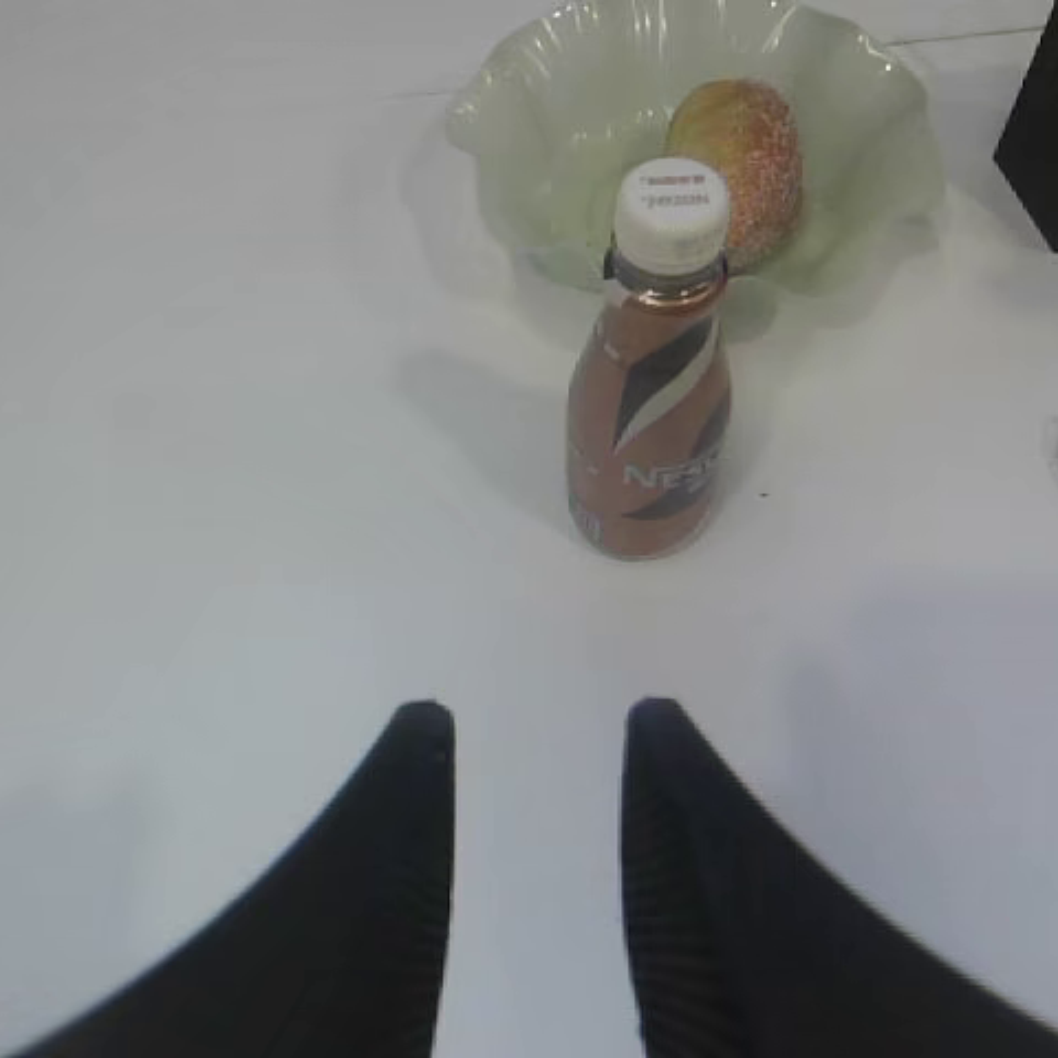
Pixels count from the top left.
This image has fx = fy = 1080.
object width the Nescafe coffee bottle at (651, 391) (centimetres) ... 4.6
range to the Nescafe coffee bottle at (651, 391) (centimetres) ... 34.7
